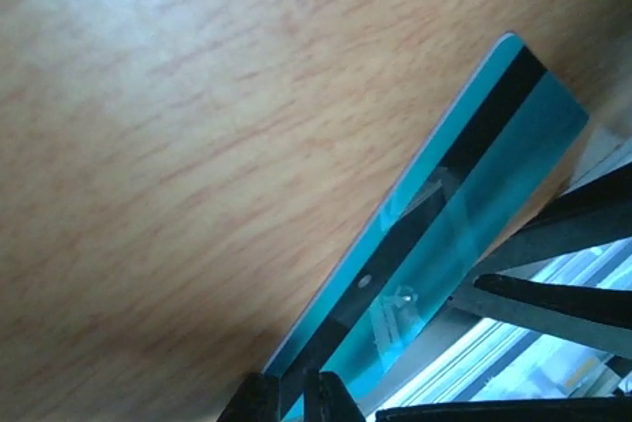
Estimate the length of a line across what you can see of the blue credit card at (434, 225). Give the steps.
Actual size ≈ 8.3 cm
Edges: (292, 416), (549, 72)
Apparent size = √((549 − 292)² + (416 − 72)²) = 429 px
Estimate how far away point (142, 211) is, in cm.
5.3
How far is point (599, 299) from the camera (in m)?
0.15
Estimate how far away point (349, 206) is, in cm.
7.7
